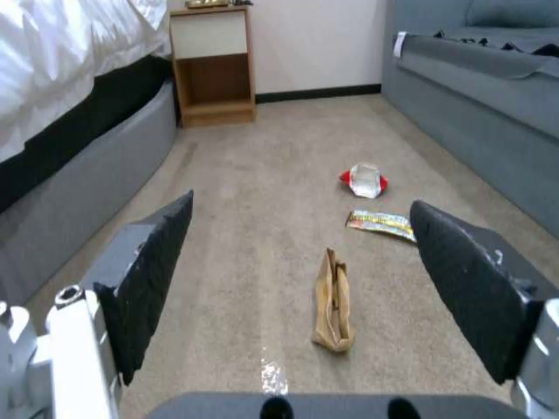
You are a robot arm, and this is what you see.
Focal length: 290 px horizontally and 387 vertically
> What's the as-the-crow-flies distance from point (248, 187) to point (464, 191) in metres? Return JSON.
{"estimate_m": 0.72}
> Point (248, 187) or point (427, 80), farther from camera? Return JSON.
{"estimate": "point (427, 80)"}
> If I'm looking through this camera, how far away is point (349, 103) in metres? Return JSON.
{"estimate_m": 1.74}
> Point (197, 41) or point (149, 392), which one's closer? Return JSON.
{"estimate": "point (149, 392)"}
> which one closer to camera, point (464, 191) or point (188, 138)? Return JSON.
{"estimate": "point (464, 191)"}
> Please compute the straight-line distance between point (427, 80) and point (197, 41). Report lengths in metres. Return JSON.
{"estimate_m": 1.09}
